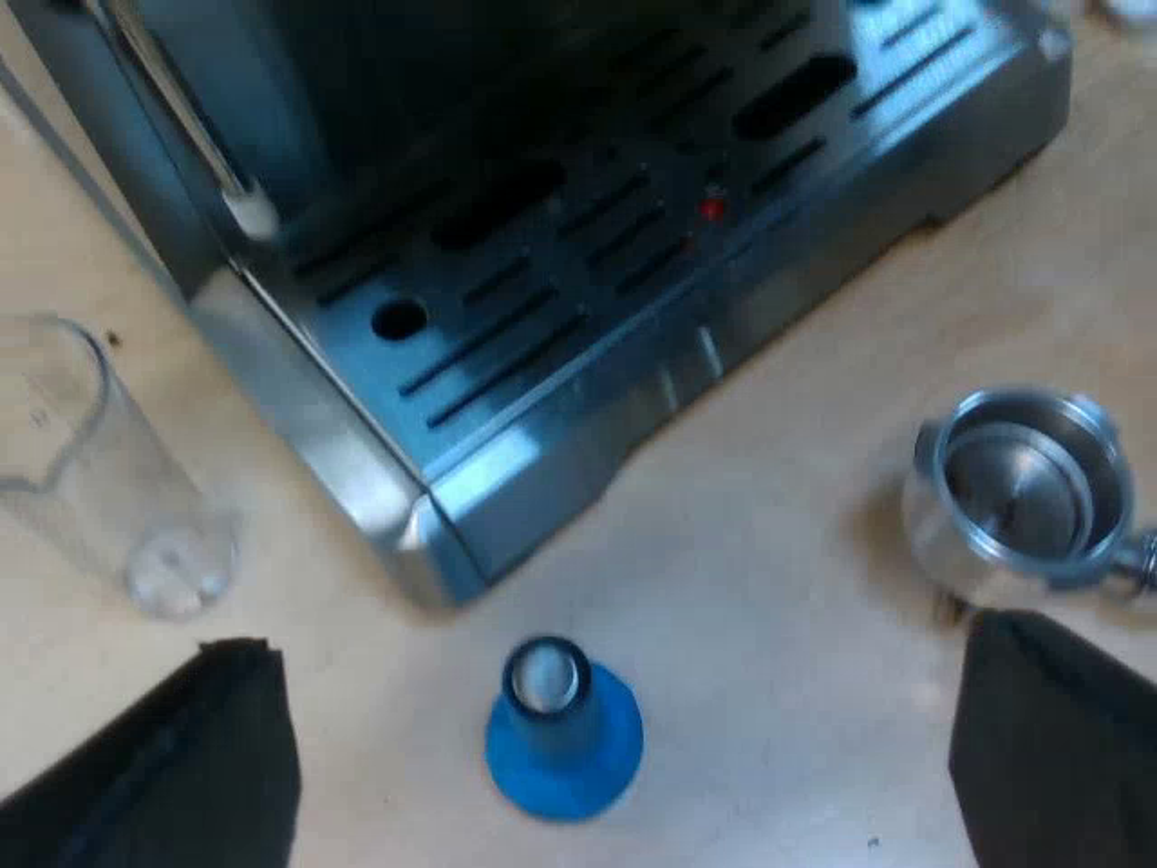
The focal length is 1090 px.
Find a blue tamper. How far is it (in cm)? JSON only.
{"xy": [561, 733], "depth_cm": 30.1}
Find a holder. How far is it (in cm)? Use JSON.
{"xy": [1022, 489], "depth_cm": 34.3}
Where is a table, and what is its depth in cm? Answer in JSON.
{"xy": [778, 597], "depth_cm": 37.8}
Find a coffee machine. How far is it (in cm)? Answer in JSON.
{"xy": [633, 234], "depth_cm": 38.0}
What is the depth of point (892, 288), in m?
0.43
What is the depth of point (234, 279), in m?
0.38
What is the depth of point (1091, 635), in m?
0.37
